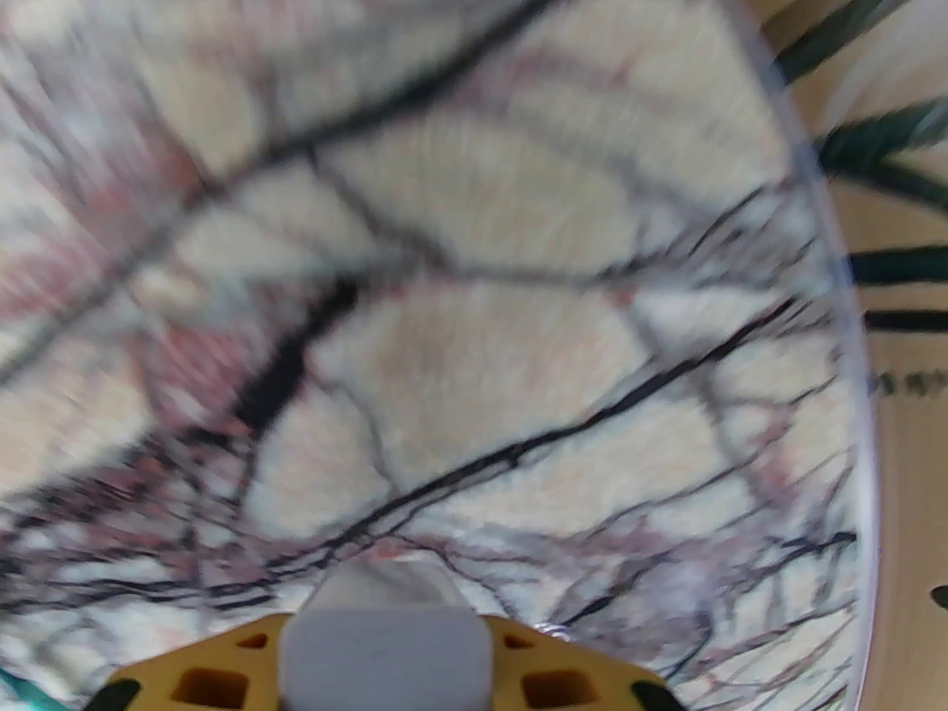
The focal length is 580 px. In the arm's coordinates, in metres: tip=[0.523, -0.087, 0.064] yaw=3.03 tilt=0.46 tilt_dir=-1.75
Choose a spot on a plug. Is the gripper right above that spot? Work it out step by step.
Plug: pixel (384, 665)
Where the gripper would land: (402, 597)
Offset right in the image ≈ -0.004 m
Offset up in the image ≈ 0.006 m (as if seen from straight overhead; perspective puts the point's pixel below the landing spot)
Image right, in the arm's axes = (cos(yaw), sin(yaw)) = (cos(3.03), sin(3.03)) = (-0.994, 0.111)
Image up, in the arm's axes = (-sin(yaw), cos(yaw)) = (-0.111, -0.994)
Move = offset right × image right + offset up × image up = -0.004 × (-0.994, 0.111) + 0.006 × (-0.111, -0.994) = (0.003, -0.006) m
Goal = tip + move = (0.523, -0.087) + (0.003, -0.006) = (0.526, -0.093) m
Distance to move = √(0.003² + (-0.006)²) = 0.007 m
Lined up (within 0.02 m)? 0.007 < 0.02, so yes
